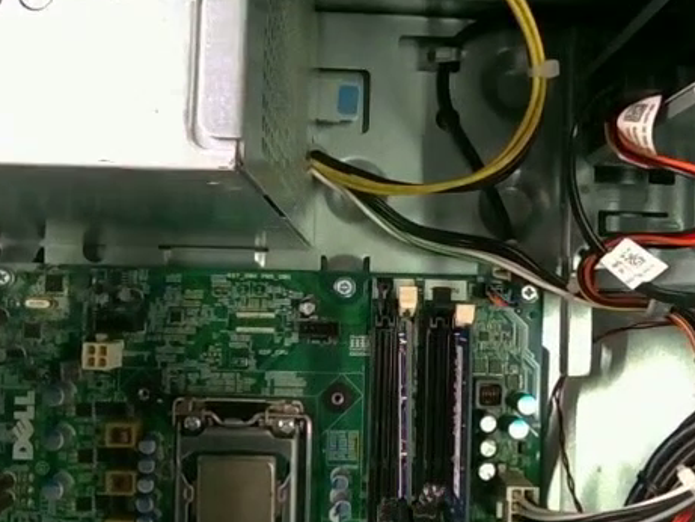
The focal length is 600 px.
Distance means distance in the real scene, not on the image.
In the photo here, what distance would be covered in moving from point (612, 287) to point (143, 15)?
178 mm

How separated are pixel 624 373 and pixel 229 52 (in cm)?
21.8

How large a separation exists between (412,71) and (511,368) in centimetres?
12.8

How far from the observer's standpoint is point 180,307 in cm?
23.5

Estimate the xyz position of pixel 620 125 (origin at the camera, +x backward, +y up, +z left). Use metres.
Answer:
(-0.187, 0.043, -0.087)

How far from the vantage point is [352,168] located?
0.22 m

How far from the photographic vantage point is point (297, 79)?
17.7cm

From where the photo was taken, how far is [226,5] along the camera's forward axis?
96 mm

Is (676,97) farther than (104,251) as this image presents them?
No

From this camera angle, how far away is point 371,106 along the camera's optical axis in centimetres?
25.1

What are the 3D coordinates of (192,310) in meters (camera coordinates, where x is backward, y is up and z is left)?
(-0.235, -0.019, 0.060)

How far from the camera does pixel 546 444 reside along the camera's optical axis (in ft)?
0.78

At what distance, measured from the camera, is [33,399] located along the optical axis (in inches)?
9.20

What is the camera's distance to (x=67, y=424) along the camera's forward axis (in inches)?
9.13

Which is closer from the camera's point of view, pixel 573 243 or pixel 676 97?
pixel 676 97

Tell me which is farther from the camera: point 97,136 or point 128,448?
point 128,448

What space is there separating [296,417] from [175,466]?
0.162ft

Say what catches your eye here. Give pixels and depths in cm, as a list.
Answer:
- motherboard [272,329]: 23.4 cm
- RAM slot bank [406,402]: 22.6 cm
- pale end clips [406,293]: 22.3 cm
- CPU socket [232,503]: 22.3 cm
